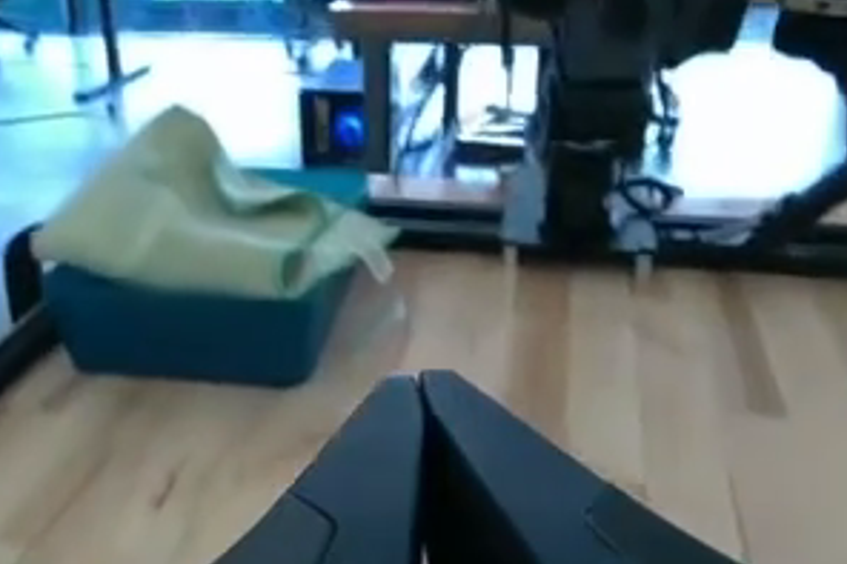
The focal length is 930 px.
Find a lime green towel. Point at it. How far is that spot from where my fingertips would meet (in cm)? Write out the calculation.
Where the fingertips would meet: pixel (412, 415), depth ≈ 11.0 cm
Lime green towel: pixel (175, 224), depth ≈ 62.5 cm
Ahead = object depth - fingertip depth = 62.5 - 11.0 = 51.5 cm
Right of the fingertips ≈ -11.2 cm
Down from the fingertips ≈ -3.8 cm
Total distance = sqrt(ahead^2 + right^2 + down^2) = sqrt(51.5^2 + (-11.2)^2 + (-3.8)^2) = 52.8 cm
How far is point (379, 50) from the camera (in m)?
2.06
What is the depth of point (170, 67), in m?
4.90
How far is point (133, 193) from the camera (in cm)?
66.5
